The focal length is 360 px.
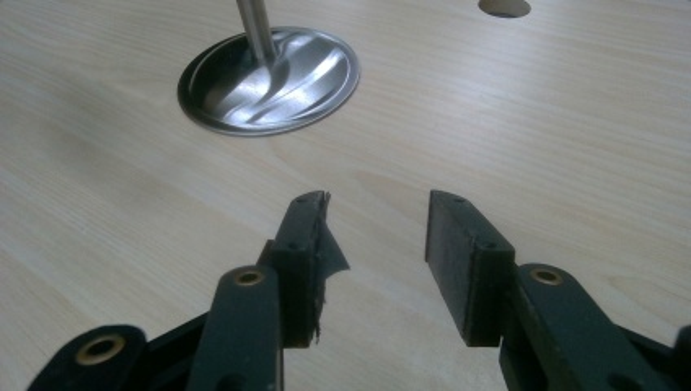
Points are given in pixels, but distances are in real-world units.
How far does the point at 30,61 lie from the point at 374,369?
0.402 m

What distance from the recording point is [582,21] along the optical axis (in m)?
0.327

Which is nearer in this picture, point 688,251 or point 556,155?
point 688,251

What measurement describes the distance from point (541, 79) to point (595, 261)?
160 mm

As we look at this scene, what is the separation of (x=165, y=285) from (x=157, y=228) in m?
0.039

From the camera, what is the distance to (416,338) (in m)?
0.170

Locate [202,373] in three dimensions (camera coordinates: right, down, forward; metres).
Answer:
(-0.020, 0.025, 0.049)

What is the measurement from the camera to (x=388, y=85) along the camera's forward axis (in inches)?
11.16

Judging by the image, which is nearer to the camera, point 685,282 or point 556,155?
point 685,282

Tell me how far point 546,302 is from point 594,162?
0.211 m

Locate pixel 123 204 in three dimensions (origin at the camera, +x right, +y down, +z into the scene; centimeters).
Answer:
(-14.1, 0.6, 22.4)

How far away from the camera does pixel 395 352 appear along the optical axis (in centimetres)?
16.6

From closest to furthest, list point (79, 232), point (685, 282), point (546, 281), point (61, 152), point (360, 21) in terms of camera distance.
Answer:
1. point (546, 281)
2. point (685, 282)
3. point (79, 232)
4. point (61, 152)
5. point (360, 21)

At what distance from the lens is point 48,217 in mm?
221

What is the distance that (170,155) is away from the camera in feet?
0.812

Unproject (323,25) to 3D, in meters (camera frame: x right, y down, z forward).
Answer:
(-0.021, -0.164, 0.341)

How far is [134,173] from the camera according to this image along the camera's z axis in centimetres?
23.9

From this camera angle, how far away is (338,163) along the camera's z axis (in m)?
0.237

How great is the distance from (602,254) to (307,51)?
0.262m

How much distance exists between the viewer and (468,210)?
0.089 metres

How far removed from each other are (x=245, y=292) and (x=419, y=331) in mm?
128

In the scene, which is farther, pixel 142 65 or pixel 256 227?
pixel 142 65

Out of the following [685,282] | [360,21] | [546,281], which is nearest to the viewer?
[546,281]
